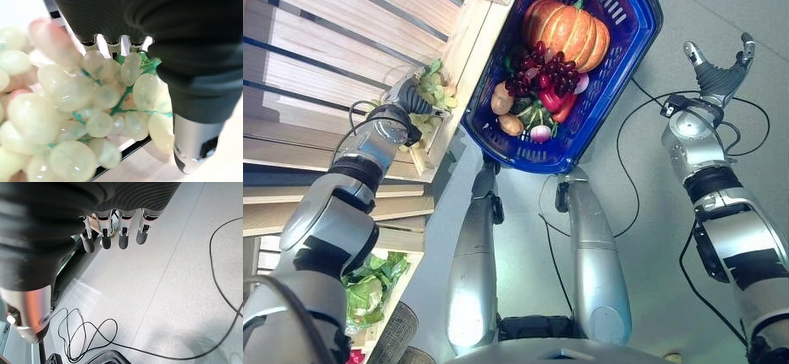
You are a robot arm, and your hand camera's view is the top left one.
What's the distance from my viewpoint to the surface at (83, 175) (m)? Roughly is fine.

0.09 metres.

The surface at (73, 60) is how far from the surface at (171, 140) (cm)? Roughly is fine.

11 centimetres.

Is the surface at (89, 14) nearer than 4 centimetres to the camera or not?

No.

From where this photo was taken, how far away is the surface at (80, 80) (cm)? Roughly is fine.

10 centimetres.

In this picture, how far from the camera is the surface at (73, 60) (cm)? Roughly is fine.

11 centimetres.

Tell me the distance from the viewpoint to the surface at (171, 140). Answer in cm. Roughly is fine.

10 centimetres.

